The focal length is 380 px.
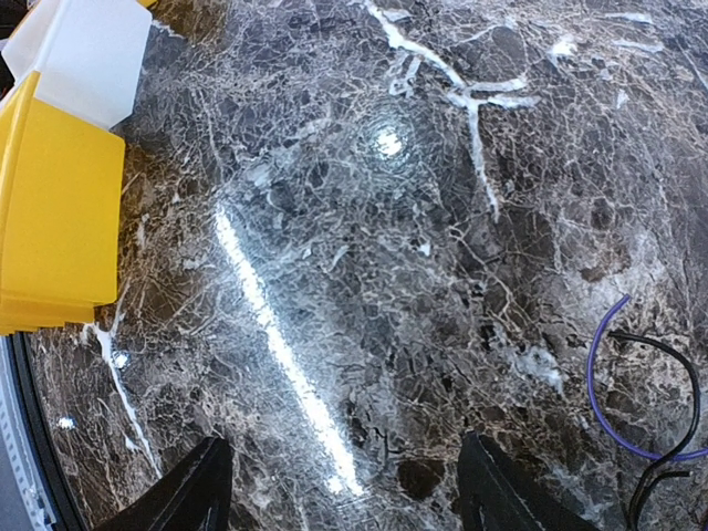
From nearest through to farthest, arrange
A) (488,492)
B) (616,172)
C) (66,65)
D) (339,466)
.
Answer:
1. (488,492)
2. (616,172)
3. (339,466)
4. (66,65)

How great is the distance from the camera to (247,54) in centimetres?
17.4

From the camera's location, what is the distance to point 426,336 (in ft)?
0.40

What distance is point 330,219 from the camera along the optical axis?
0.14 metres

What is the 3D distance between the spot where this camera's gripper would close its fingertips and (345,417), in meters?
0.03

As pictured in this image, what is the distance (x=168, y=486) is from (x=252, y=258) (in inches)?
3.92

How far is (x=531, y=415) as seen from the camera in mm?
105

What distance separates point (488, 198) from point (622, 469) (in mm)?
104

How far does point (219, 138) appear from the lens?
170 mm

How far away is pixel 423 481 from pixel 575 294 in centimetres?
8.0

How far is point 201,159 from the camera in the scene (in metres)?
0.17

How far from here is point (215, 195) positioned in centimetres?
16.5

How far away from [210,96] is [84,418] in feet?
0.68

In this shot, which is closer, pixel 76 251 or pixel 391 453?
pixel 391 453

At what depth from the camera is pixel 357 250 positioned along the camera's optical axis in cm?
13.5

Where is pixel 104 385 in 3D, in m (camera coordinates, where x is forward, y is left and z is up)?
(0.181, 0.137, -0.068)

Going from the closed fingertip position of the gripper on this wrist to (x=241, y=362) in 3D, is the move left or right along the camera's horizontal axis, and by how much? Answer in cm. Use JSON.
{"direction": "left", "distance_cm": 4.2}

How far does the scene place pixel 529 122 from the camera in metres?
0.12

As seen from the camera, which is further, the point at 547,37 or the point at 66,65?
the point at 66,65

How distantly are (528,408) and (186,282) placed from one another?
149 mm

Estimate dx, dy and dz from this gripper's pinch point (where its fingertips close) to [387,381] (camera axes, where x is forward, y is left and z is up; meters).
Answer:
(0.031, -0.015, 0.013)

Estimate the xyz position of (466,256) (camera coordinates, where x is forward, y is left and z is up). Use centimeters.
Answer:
(12.1, -4.0, 0.3)

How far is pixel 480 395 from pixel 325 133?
114mm

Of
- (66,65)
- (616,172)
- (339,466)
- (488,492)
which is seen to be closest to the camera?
(488,492)

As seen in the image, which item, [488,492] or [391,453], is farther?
[391,453]

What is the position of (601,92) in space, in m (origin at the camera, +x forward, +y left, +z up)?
(0.108, -0.095, 0.064)

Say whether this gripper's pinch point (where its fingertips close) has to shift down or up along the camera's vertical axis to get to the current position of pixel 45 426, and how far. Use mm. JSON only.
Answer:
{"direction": "down", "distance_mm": 69}
